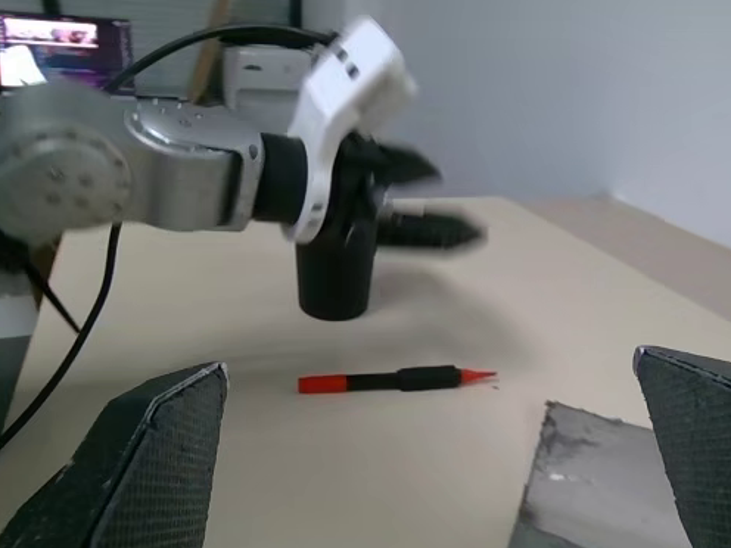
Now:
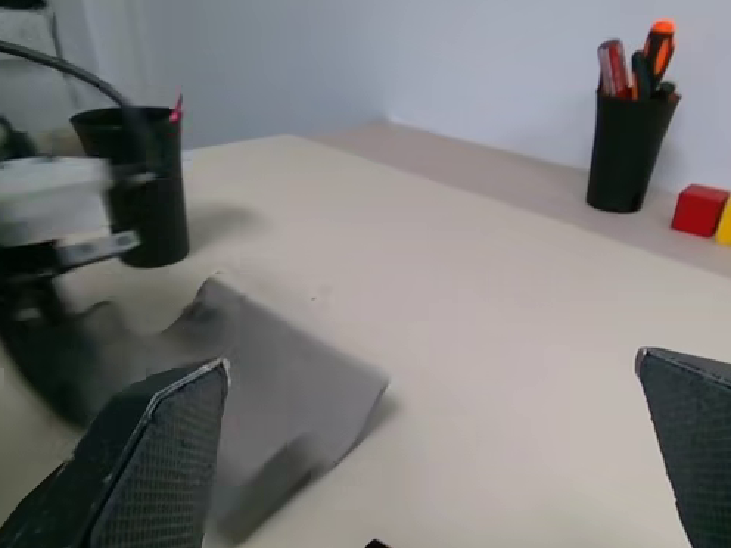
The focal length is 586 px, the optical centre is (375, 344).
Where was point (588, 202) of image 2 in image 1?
out of view
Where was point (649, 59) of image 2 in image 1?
out of view
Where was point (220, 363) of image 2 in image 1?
on the gripper
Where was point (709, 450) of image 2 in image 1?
on the gripper
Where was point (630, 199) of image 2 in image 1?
out of view
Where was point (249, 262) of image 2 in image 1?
[424, 334]
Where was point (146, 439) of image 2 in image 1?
on the gripper
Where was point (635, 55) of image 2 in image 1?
out of view
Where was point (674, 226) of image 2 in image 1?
out of view
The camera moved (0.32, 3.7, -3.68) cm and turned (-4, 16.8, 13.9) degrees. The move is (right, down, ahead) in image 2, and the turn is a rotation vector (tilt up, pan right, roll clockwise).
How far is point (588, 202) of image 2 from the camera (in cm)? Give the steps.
Match in image 1: out of view, so can't triangulate
Depth ~ 64.0 cm
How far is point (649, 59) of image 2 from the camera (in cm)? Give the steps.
Match in image 1: out of view, so can't triangulate
Depth ~ 57.0 cm
